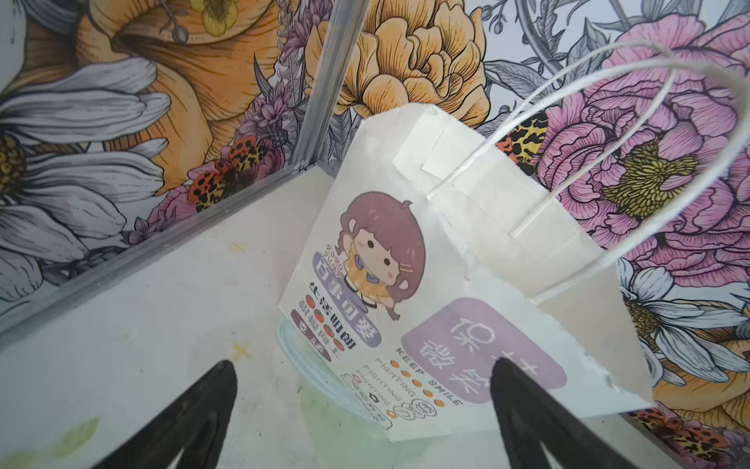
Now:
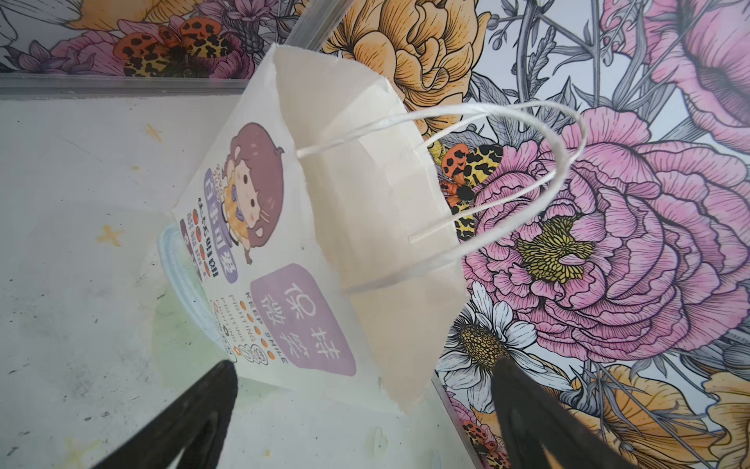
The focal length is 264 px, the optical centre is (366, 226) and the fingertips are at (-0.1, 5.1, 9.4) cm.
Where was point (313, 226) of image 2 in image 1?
[472, 253]
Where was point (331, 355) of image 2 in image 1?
[527, 373]
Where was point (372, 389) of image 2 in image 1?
[600, 391]
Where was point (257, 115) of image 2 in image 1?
[366, 185]
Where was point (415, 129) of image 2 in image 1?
[474, 133]
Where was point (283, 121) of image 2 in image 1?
[401, 177]
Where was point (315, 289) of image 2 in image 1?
[492, 313]
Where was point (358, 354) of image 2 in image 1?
[566, 359]
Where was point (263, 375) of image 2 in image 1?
[429, 428]
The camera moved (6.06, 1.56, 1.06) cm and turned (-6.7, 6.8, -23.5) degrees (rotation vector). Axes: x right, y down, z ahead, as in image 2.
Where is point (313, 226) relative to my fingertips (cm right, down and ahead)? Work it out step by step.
Same point in image 1: (472, 253)
Lens distortion: small
With the camera's turn undone = (472, 253) rotated by (6.7, -6.8, 23.5) degrees = (425, 254)
Parallax in x = 425 − 313 = 112 px
Pixels from centre = 425 − 366 = 59 px
Depth = (focal length × move right − pixels from centre × move ahead) ÷ parallax = (264 × 6.06 − 59 × 1.06) ÷ 112 = (1599.84 − 62.54) ÷ 112 = 1537.3 ÷ 112 = 13.7 cm
Right of the camera = (x − centre x) × depth ÷ focal length = (313 − 366) × 13.7 ÷ 264 = -2.8 cm
Down from the camera = (y − centre y) × depth ÷ focal length = (226 − 226) × 13.7 ÷ 264 = 0.0 cm
From the fingertips = (right, down, depth) − fingertips = (-2.8, 0.0, 13.7) − (-0.1, 5.1, 9.4) = (-2.7, -5.1, 4.3) cm
Would the fingertips close on that exact spot? no
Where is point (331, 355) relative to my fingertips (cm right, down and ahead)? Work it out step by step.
Same point in image 1: (527, 373)
Lens distortion: small
With the camera's turn undone = (527, 373) rotated by (6.7, -6.8, 23.5) degrees = (422, 369)
Parallax in x = 422 − 331 = 91 px
Pixels from centre = 422 − 366 = 56 px
Depth = (focal length × move right − pixels from centre × move ahead) ÷ parallax = (264 × 6.06 − 56 × 1.06) ÷ 91 = (1599.84 − 59.36) ÷ 91 = 1540.48 ÷ 91 = 16.9 cm
Right of the camera ≈ -2.2 cm
Down from the camera ≈ 7.7 cm
From the fingertips = (right, down, depth) − fingertips = (-2.2, 7.7, 16.9) − (-0.1, 5.1, 9.4) = (-2.1, 2.6, 7.5) cm
Would the fingertips close on that exact spot? no
